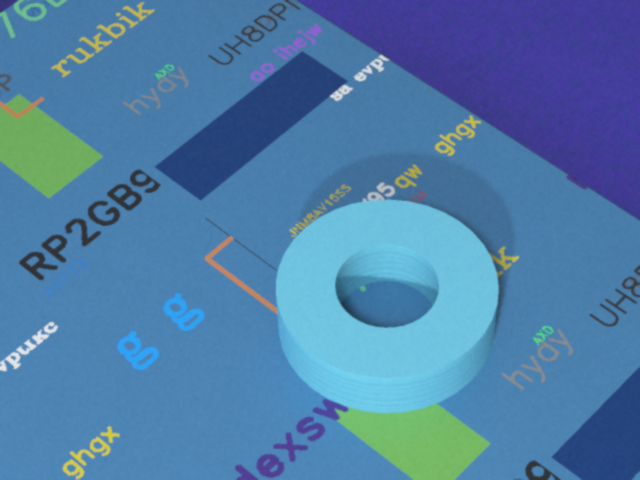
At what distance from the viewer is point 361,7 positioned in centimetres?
185.7

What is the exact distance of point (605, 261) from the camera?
0.576 m

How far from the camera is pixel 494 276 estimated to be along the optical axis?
549mm

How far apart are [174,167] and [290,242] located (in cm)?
5.2

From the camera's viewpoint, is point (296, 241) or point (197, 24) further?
point (197, 24)

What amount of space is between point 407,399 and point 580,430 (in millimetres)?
53

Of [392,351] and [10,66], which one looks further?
[10,66]

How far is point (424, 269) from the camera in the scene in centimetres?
55.9

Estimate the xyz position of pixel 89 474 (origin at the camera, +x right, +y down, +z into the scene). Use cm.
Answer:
(-6.9, 7.0, 53.0)

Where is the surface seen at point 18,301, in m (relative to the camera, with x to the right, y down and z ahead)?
(-0.097, 0.020, 0.571)

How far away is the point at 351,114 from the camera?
61.8 centimetres

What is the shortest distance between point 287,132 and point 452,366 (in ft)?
0.398

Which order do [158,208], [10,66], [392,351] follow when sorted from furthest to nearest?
[10,66] → [158,208] → [392,351]

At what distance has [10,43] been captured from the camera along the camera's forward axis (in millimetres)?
643

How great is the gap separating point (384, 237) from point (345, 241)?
0.012 m

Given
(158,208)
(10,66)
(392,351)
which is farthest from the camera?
(10,66)

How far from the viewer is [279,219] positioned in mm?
590

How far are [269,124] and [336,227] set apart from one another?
0.068m

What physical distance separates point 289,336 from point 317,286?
1.9 centimetres

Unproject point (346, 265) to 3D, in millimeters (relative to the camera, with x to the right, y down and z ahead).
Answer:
(8, 8, 557)

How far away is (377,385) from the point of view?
0.530 meters

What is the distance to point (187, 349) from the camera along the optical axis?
55.8cm

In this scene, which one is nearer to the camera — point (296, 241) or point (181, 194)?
point (296, 241)
